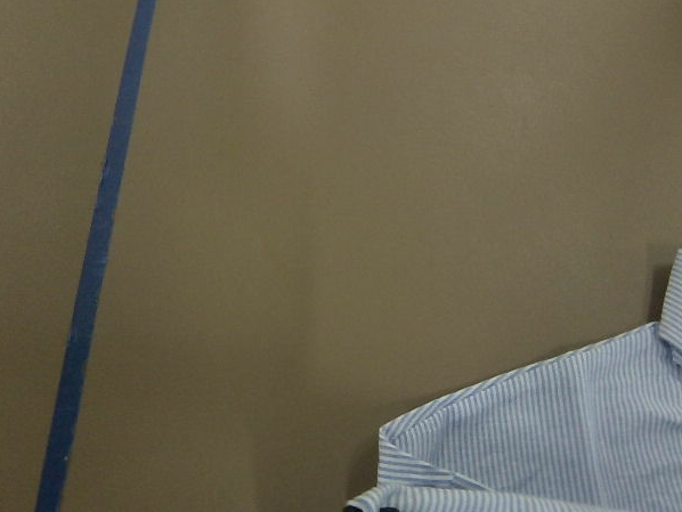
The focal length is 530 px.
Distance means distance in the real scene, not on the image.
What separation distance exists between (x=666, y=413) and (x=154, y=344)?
224 millimetres

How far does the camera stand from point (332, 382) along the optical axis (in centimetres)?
22.9

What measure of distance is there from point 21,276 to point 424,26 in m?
0.24

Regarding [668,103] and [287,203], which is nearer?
[287,203]

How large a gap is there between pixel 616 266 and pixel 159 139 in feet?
0.76

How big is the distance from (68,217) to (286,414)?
0.445ft

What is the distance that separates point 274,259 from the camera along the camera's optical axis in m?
0.24

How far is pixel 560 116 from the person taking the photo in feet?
0.92

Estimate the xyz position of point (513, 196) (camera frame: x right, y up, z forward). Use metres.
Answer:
(0.086, 0.029, 0.264)

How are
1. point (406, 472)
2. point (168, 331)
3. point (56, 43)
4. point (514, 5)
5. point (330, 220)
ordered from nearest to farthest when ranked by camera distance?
point (406, 472), point (168, 331), point (330, 220), point (56, 43), point (514, 5)

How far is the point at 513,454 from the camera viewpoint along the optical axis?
0.729ft

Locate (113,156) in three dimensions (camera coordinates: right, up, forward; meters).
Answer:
(-0.111, 0.048, 0.257)

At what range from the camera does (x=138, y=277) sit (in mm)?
238

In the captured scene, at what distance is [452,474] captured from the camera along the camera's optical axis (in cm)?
21.6

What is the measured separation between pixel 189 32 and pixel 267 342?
0.568ft

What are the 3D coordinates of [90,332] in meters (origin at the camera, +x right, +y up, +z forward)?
(-0.109, -0.033, 0.229)

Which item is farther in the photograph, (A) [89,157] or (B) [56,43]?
(B) [56,43]

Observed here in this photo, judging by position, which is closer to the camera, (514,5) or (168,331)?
(168,331)

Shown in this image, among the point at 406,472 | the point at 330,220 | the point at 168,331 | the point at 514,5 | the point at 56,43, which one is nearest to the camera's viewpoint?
the point at 406,472

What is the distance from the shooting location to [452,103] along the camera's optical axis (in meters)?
0.28

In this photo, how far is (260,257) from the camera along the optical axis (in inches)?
9.66

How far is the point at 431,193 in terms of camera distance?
26.2 centimetres

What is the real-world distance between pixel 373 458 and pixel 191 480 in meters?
0.07
